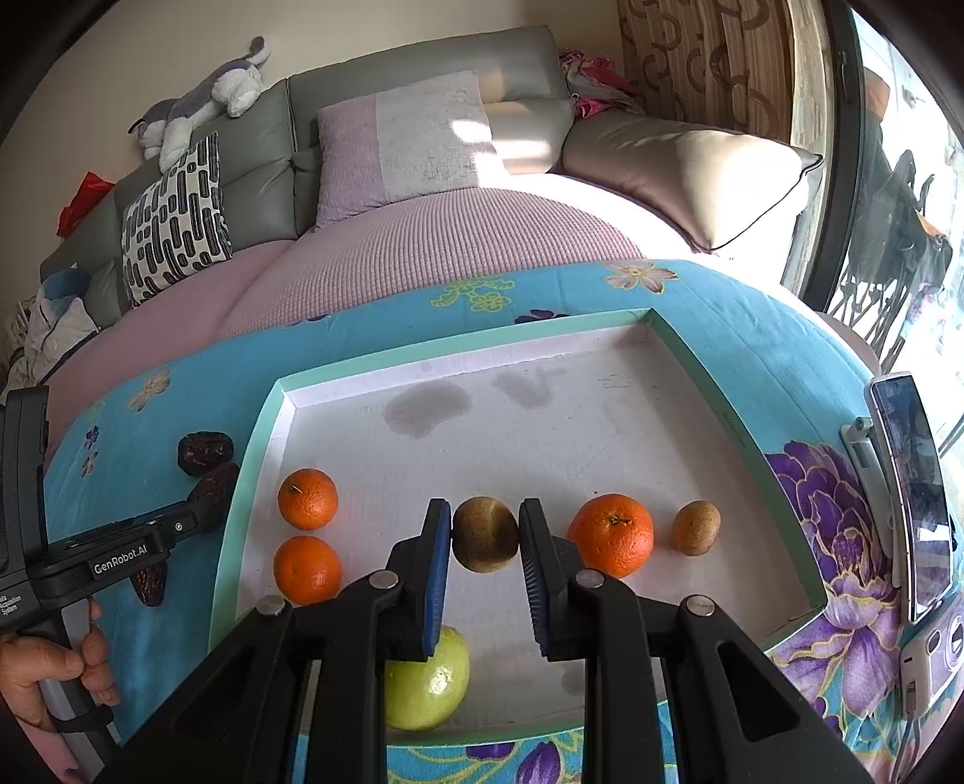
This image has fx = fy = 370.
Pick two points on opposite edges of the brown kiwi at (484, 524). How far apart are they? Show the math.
Actual size ≈ 2.6 cm
Edge pixels: (483, 495), (487, 572)
Size in pixels = sqrt((487 - 483)^2 + (572 - 495)^2) = 77 px
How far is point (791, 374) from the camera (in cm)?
21.6
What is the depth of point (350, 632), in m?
0.061
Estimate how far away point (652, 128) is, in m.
0.514
